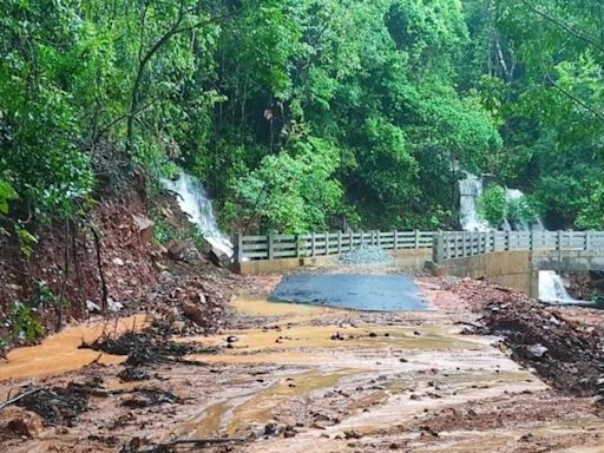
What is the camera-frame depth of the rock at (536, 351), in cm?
833.6
